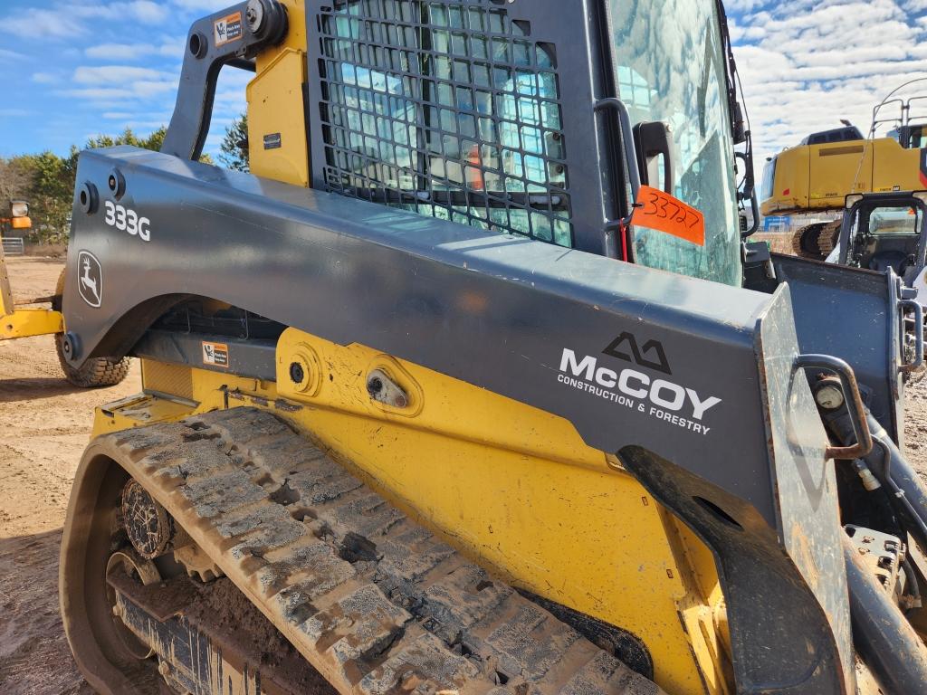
the side mirror at <653, 152> to the john deere leaping deer logo at <89, 278> dist ... 7.3 feet
the side mirror or the mccoy logo at <639, 385> nearer camera ... the mccoy logo
the john deere leaping deer logo at <89, 278> major axis length ... 0.7 feet
the mccoy logo at <639, 385> real-world length ... 1.1 feet
farther object (the orange auction tag | the john deere leaping deer logo at <89, 278>) ... the john deere leaping deer logo
